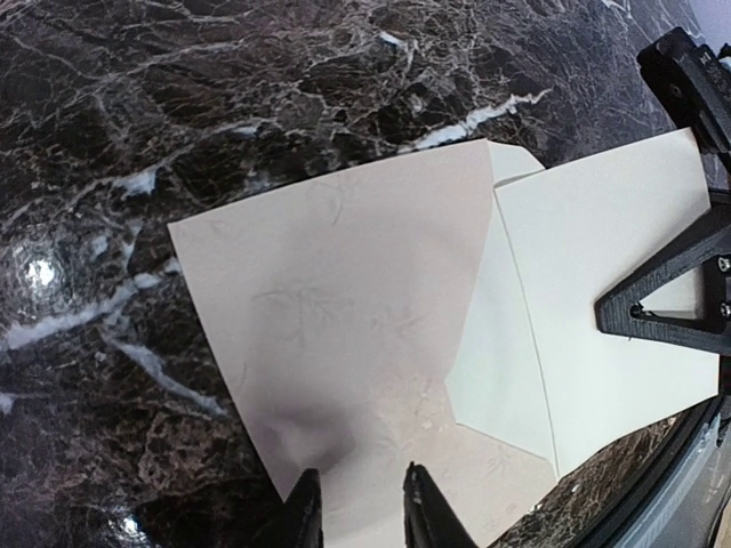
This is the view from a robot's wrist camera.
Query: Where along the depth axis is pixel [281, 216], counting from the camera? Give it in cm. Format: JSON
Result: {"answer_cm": 10.4}
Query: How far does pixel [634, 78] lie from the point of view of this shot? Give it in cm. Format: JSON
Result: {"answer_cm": 20.2}
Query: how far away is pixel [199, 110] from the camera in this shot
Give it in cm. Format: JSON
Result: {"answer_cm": 9.5}
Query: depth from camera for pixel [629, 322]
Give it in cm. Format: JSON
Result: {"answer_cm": 13.9}
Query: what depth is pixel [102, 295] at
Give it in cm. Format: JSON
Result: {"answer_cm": 8.4}
